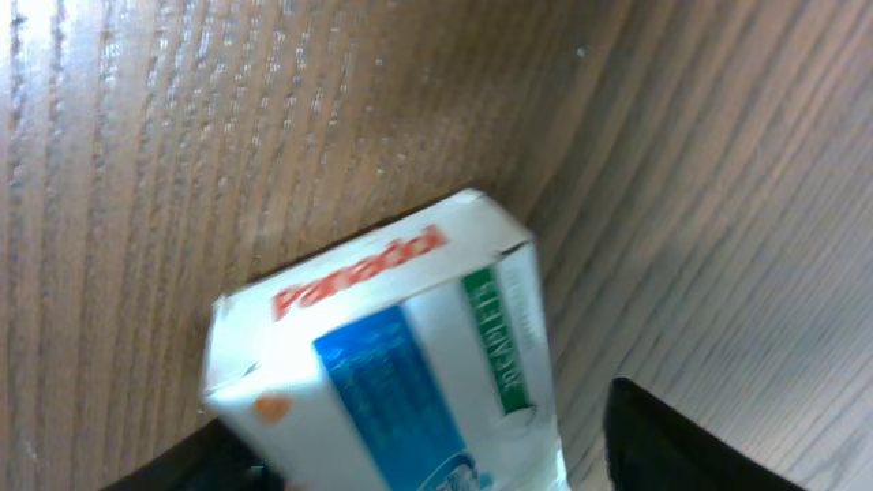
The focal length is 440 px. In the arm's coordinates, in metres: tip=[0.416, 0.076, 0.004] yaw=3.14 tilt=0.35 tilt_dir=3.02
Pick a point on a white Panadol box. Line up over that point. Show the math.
White Panadol box: pixel (377, 370)
Spot straight below the gripper: (435, 402)
Error right in the picture ≈ -0.015 m
Error up in the picture ≈ 0.028 m
Picture right, in the arm's axes = (cos(yaw), sin(yaw)) = (cos(3.14), sin(3.14)) = (-1.000, 0.002)
Picture up, in the arm's axes = (-sin(yaw), cos(yaw)) = (-0.002, -1.000)
Move = error right × picture right + error up × picture up = -0.015 × (-1.000, 0.002) + 0.028 × (-0.002, -1.000) = (0.015, -0.028) m
Goal = tip + move = (0.416, 0.076) + (0.015, -0.028) = (0.431, 0.048) m
Distance to move = √(0.015² + (-0.028)²) = 0.032 m
Lined up to begin with (within 0.02 m)? 0.032 ≥ 0.02, so no
